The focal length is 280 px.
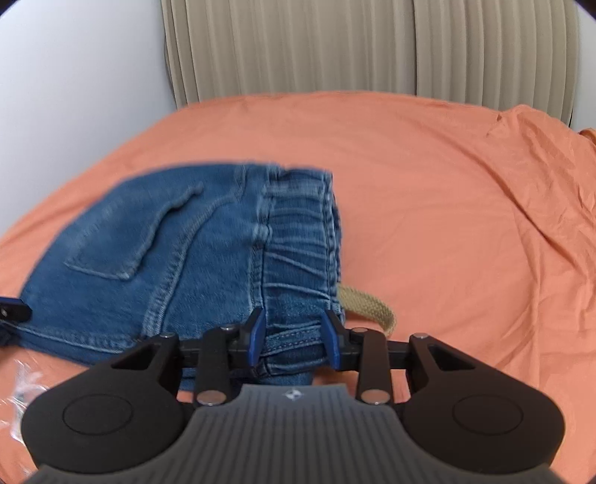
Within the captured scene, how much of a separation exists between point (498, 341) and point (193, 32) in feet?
5.456

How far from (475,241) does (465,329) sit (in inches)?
3.86

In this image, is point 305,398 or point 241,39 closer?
point 305,398

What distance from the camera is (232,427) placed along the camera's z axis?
0.048 meters

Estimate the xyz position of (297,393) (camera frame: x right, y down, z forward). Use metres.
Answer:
(-0.001, 0.033, 0.061)

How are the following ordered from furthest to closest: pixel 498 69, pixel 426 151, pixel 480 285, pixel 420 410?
pixel 498 69
pixel 426 151
pixel 480 285
pixel 420 410

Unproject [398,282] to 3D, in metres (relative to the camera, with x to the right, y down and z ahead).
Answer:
(0.067, 0.018, 0.186)

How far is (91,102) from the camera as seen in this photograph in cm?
77.6

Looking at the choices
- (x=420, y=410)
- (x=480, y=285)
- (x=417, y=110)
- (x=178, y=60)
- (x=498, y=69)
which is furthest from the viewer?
(x=178, y=60)

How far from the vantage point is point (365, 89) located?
1.110 metres

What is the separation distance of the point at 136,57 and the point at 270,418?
1588 millimetres

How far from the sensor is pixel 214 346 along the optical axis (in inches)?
3.29

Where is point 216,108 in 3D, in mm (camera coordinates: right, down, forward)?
(-231, -395, 646)

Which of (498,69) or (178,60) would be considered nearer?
(498,69)

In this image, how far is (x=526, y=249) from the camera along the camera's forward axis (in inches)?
7.96

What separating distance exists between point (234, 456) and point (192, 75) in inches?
64.86

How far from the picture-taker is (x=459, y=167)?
0.342 meters

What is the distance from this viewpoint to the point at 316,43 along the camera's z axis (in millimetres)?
1011

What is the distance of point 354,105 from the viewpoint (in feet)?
1.932

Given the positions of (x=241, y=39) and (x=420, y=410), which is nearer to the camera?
(x=420, y=410)

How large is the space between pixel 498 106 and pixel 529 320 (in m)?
1.432

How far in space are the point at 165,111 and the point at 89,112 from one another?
1.774 ft

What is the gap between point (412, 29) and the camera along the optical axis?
864 millimetres
